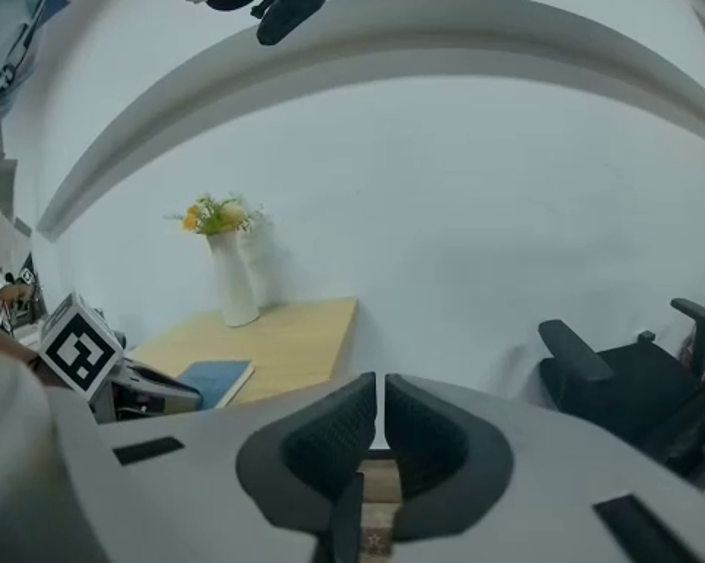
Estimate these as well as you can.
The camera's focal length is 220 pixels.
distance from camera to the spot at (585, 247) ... 443 millimeters
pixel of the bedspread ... no bedspread in this image
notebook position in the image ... (211, 382)
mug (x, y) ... not found
